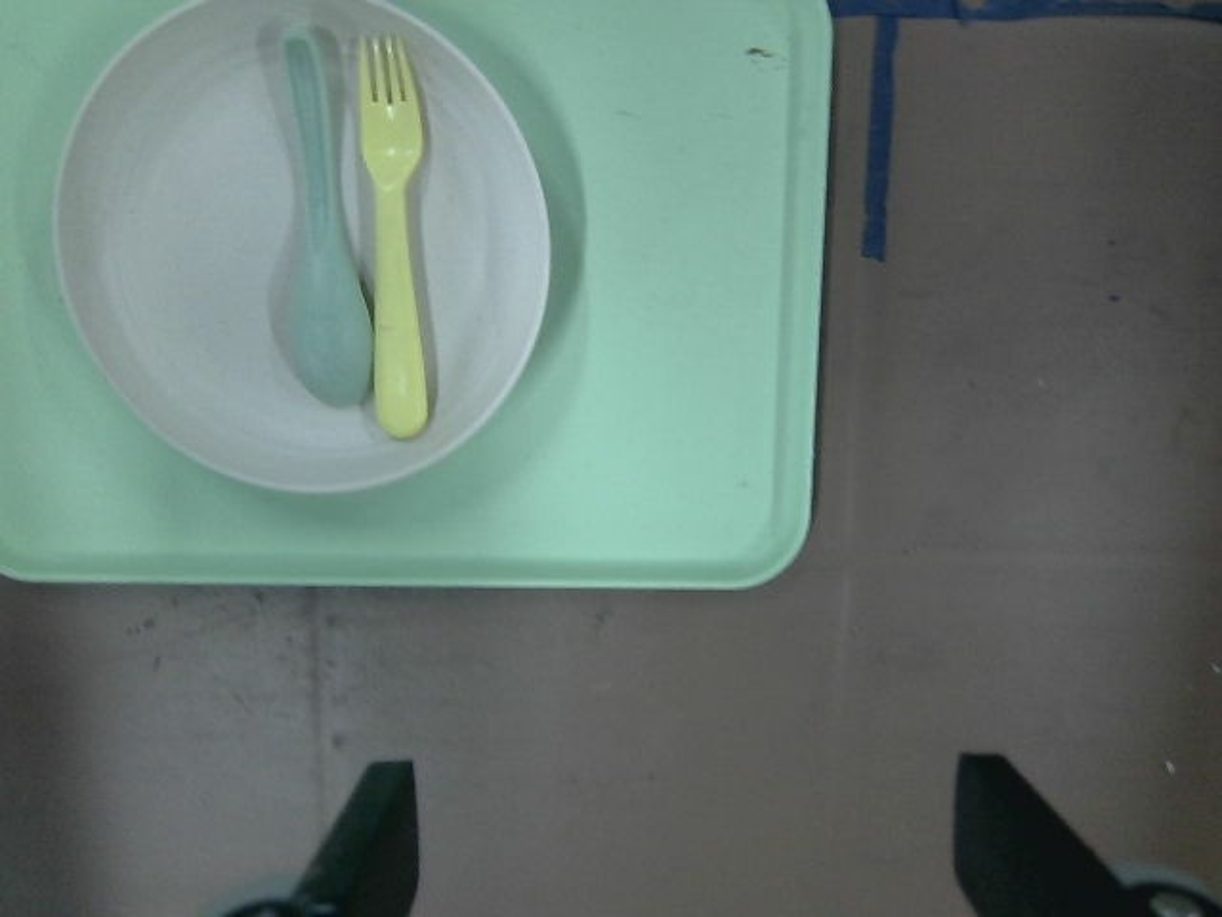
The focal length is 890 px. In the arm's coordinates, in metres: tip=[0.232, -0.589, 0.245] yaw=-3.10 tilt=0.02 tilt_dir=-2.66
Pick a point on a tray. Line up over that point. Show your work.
Tray: pixel (642, 459)
Going straight down, the gripper lands at: (632, 530)
Error right in the picture ≈ 0.005 m
Error up in the picture ≈ 0.033 m
Picture right, in the arm's axes = (cos(yaw), sin(yaw)) = (cos(-3.10), sin(-3.10)) = (-0.999, -0.042)
Picture up, in the arm's axes = (-sin(yaw), cos(yaw)) = (0.042, -0.999)
Move = error right * picture right + error up * picture up = 0.005 * (-0.999, -0.042) + 0.033 * (0.042, -0.999) = (-0.004, -0.033) m
Target = tip + move = (0.232, -0.589) + (-0.004, -0.033) = (0.228, -0.622) m
Length of the move = sqrt((-0.004)^2 + (-0.033)^2) = 0.033 m
Lined up to begin with (within 0.02 m)? 0.033 >= 0.02, so no
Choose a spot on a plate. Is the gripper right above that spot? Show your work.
Plate: pixel (176, 191)
Going straight down, the gripper lands at: (632, 530)
Error right in the picture ≈ -0.189 m
Error up in the picture ≈ 0.153 m
Picture right, in the arm's axes = (cos(yaw), sin(yaw)) = (cos(-3.10), sin(-3.10)) = (-0.999, -0.042)
Picture up, in the arm's axes = (-sin(yaw), cos(yaw)) = (0.042, -0.999)
Move = error right * picture right + error up * picture up = -0.189 * (-0.999, -0.042) + 0.153 * (0.042, -0.999) = (0.195, -0.145) m
Target = tip + move = (0.232, -0.589) + (0.195, -0.145) = (0.427, -0.734) m
Length of the move = sqrt(0.195^2 + (-0.145)^2) = 0.243 m
Lined up (within 0.02 m)? 0.243 >= 0.02, so no
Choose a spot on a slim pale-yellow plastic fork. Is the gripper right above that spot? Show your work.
Slim pale-yellow plastic fork: pixel (392, 123)
Going straight down, the gripper lands at: (632, 530)
Error right in the picture ≈ -0.096 m
Error up in the picture ≈ 0.177 m
Picture right, in the arm's axes = (cos(yaw), sin(yaw)) = (cos(-3.10), sin(-3.10)) = (-0.999, -0.042)
Picture up, in the arm's axes = (-sin(yaw), cos(yaw)) = (0.042, -0.999)
Move = error right * picture right + error up * picture up = -0.096 * (-0.999, -0.042) + 0.177 * (0.042, -0.999) = (0.103, -0.173) m
Target = tip + move = (0.232, -0.589) + (0.103, -0.173) = (0.335, -0.762) m
Length of the move = sqrt(0.103^2 + (-0.173)^2) = 0.201 m
Lined up (within 0.02 m)? 0.201 >= 0.02, so no
